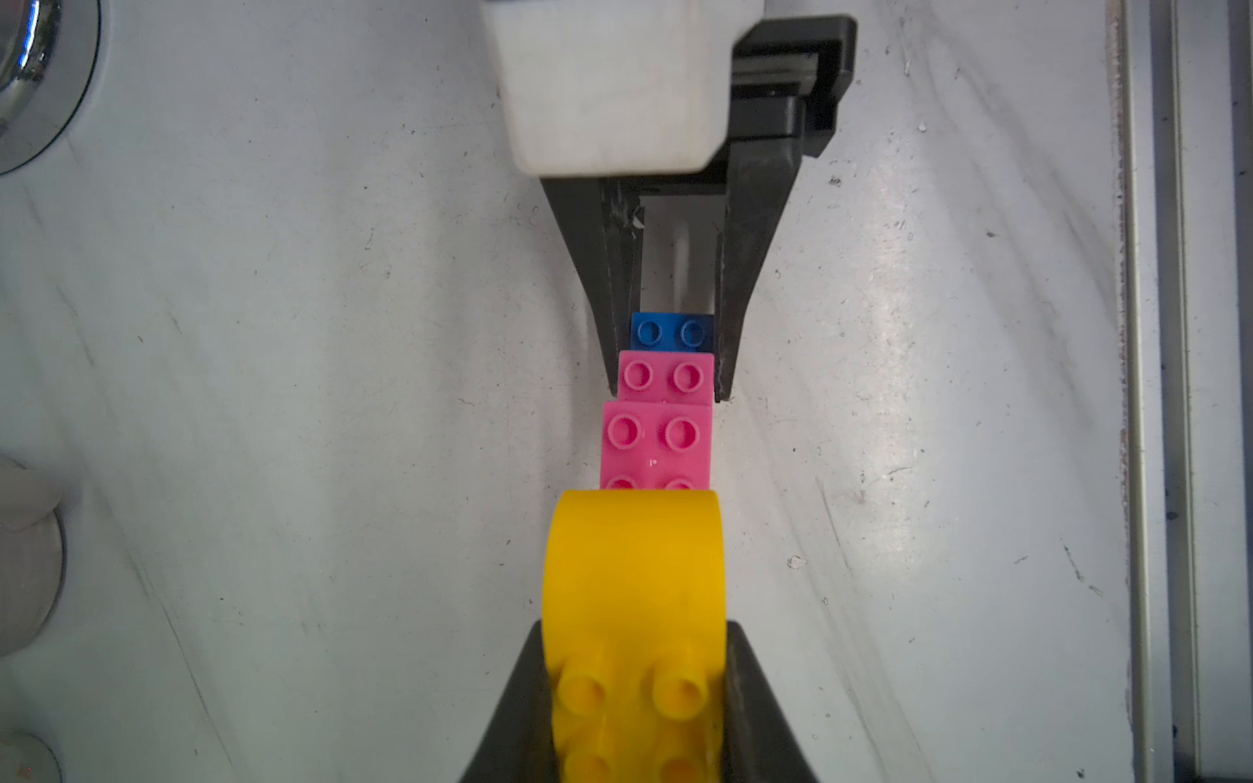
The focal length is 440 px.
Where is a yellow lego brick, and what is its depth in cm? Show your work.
Position in the image: (633, 626)
Opposite edges: (543, 636), (725, 636)
Apparent span = 725 − 543 = 182 px
Physical span ≈ 3.0 cm
Depth = focal length × physical span / apparent span = 440 × 3.0 / 182 = 7.3 cm
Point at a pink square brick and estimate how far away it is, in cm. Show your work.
Position in the image: (654, 436)
Opposite edges: (602, 444), (710, 447)
Apparent span = √((710 − 602)² + (447 − 444)²) = 108 px
Physical span ≈ 3.1 cm
Depth = focal length × physical span / apparent span = 440 × 3.1 / 108 = 12.6 cm
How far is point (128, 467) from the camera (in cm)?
22.1
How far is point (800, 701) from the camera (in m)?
0.193
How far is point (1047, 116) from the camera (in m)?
0.187
